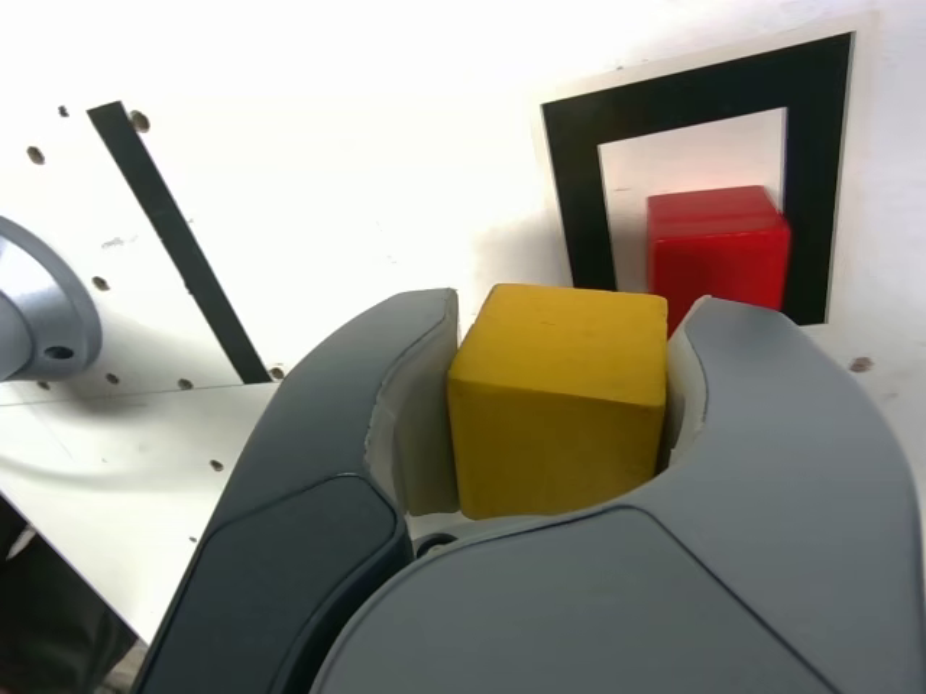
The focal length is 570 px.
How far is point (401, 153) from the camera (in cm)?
22.4
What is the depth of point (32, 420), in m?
0.382
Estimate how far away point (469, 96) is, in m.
0.206
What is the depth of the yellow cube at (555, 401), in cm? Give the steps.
True size ≈ 3.9 cm
Endpoints: (449, 401), (664, 401)
Size in pixels = 664 - 449 = 215 px
Depth = focal length × true size / size in pixels = 570 × 3.9 / 215 = 10.3 cm
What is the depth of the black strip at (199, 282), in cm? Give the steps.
True size ≈ 14.8 cm
Endpoints: (103, 106), (255, 382)
Size in pixels = √((255 - 103)² + (382 - 106)²) = 315 px
Depth = focal length × true size / size in pixels = 570 × 14.8 / 315 = 26.8 cm
